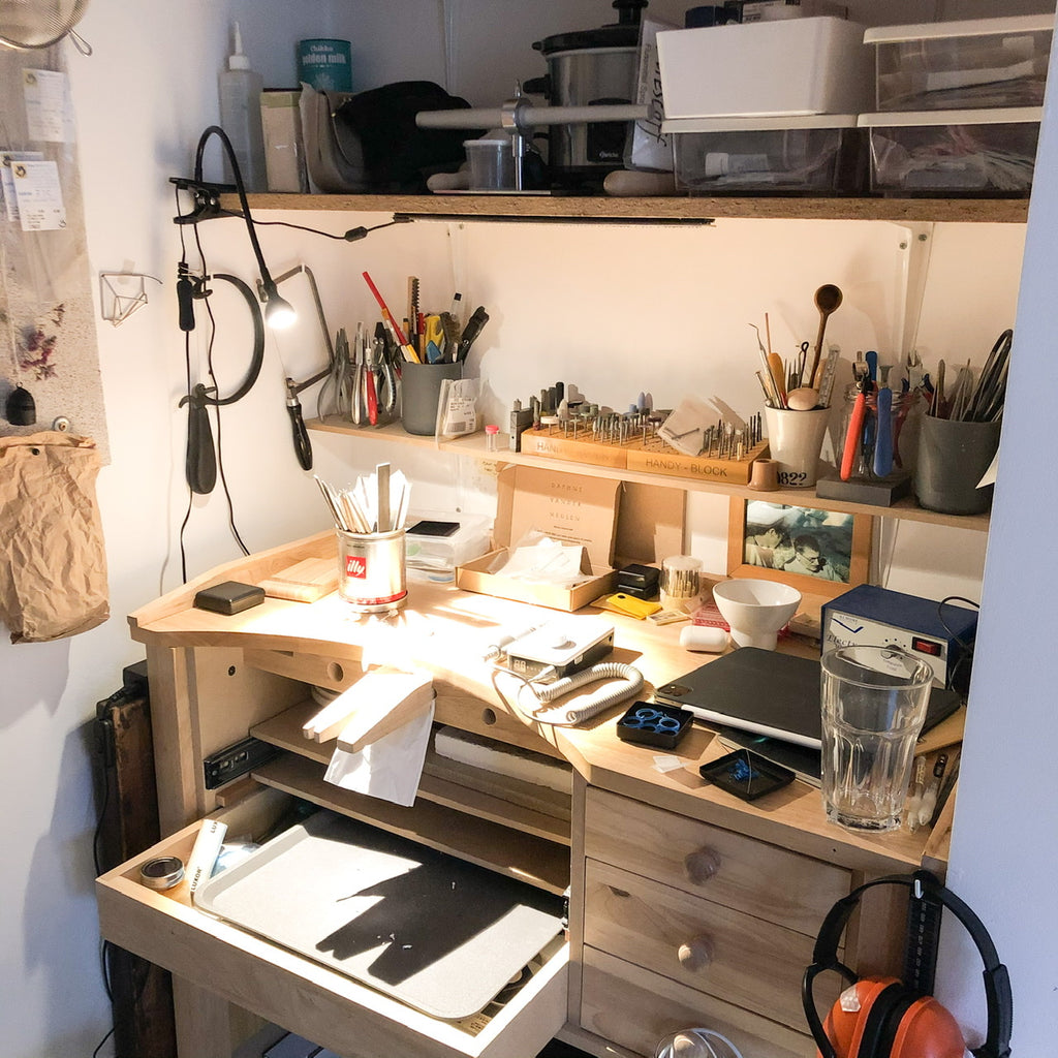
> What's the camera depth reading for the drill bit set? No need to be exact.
2.4 m
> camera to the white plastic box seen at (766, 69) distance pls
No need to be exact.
2.0 m
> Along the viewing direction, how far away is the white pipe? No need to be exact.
2.2 m
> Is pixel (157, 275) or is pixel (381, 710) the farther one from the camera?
pixel (157, 275)
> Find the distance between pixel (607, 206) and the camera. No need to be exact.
2.1 m
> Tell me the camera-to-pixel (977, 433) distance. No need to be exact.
2.1 m
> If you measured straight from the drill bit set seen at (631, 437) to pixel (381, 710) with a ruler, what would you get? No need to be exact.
0.6 m
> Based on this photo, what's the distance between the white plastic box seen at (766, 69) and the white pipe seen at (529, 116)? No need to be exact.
0.4 m
